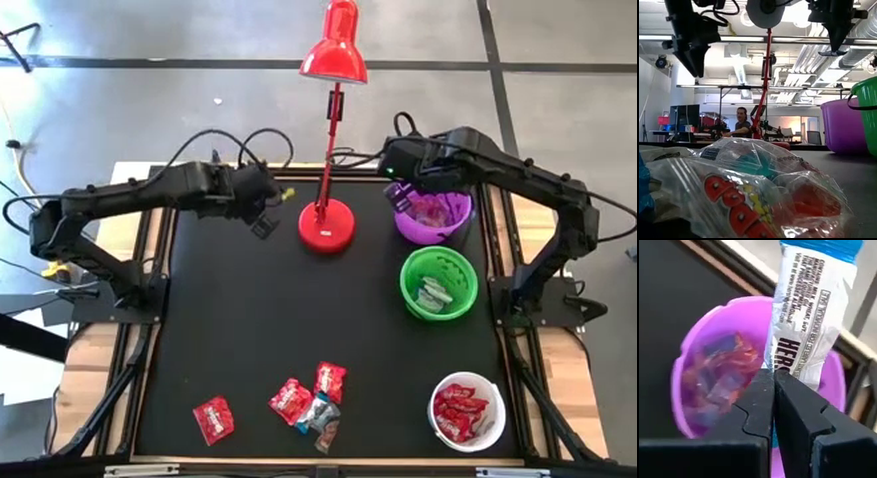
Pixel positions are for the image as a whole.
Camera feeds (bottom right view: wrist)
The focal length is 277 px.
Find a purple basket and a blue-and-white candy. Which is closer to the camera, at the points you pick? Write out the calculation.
Purple basket: at (727, 372), depth ≈ 35.5 cm
Blue-and-white candy: at (813, 291), depth ≈ 10.9 cm
Compare the depths: 10.9 < 35.5
Answer: blue-and-white candy
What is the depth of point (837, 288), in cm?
11.0
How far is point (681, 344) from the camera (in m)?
0.37
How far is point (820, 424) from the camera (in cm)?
6.3
